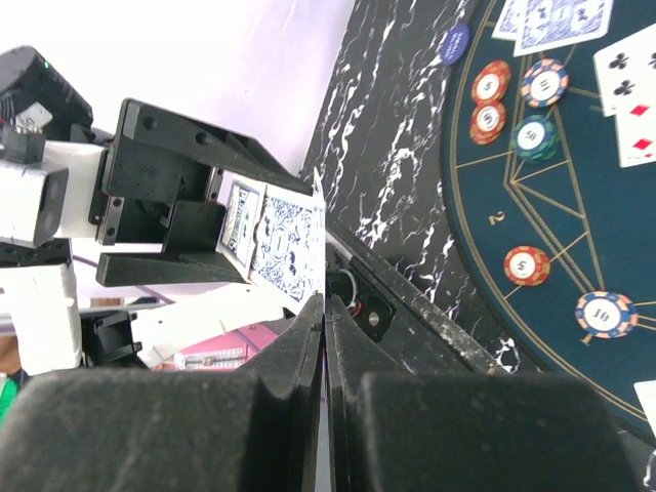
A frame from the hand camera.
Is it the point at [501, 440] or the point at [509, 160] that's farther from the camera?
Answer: The point at [509, 160]
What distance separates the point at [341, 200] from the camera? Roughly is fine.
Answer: Approximately 69 centimeters
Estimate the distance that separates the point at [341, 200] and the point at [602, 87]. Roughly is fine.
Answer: Approximately 40 centimeters
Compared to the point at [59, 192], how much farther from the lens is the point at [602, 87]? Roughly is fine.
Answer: Approximately 14 centimeters
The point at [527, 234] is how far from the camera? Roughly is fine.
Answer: Approximately 42 centimeters
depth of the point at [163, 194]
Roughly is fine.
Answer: Approximately 28 centimeters
